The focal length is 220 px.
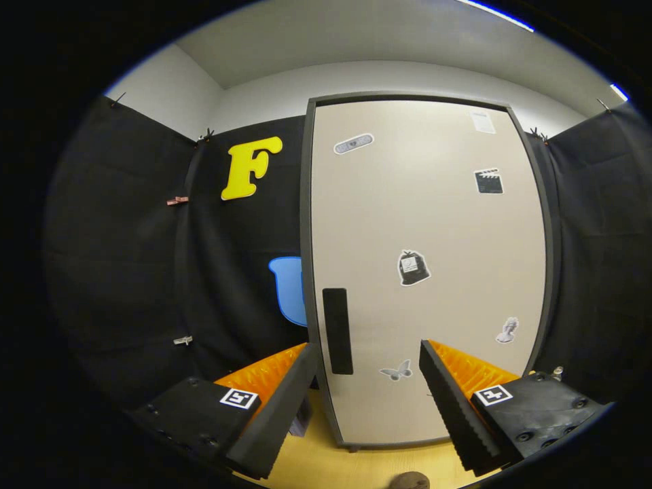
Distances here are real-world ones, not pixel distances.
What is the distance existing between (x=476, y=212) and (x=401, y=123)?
19.1 cm

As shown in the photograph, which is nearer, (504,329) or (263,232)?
(504,329)

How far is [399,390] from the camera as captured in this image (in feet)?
0.877

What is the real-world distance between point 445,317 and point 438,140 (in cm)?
29.3

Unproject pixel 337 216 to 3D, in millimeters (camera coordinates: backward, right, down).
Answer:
(-297, 14, -43)

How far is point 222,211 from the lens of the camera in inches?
32.35

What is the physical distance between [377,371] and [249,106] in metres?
1.251

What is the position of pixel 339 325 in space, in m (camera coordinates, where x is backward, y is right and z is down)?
(-0.293, 0.016, 0.130)

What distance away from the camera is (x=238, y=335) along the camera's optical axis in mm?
779

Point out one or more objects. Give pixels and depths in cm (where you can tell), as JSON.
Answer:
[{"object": "pale wooden floor", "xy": [348, 468]}, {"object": "tall beige shoe cabinet door", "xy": [429, 272], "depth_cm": 26.1}]

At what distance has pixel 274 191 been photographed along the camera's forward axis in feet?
2.608

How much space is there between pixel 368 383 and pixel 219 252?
0.742 meters

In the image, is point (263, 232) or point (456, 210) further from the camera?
point (263, 232)

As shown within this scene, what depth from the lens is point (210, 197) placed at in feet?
2.735

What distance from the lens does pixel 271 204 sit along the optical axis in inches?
31.26

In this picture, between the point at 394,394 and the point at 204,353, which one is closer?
the point at 394,394

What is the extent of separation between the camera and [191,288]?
2.612 ft

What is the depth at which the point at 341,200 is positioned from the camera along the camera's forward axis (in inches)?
11.67
